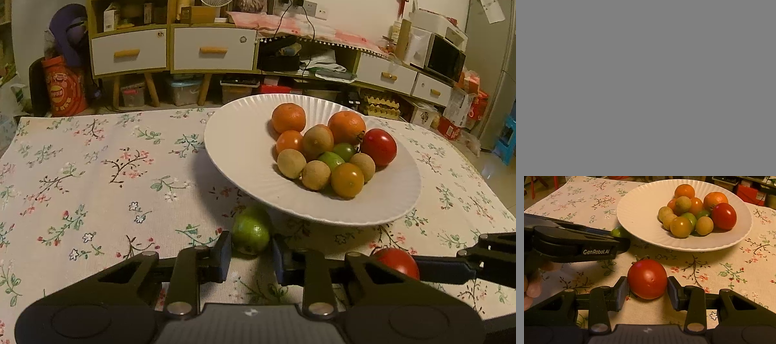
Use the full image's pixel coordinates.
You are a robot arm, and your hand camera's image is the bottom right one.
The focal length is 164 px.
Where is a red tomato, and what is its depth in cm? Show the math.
Pixel: (647, 279)
Edges: (647, 258), (647, 299)
Apparent size = 299 − 258 = 41 px
True size ≈ 3.6 cm
Depth = focal length × true size ÷ apparent size = 164 × 3.6 ÷ 41 = 14.4 cm
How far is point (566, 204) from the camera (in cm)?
35.4
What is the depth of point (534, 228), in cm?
9.9
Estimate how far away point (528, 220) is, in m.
0.116
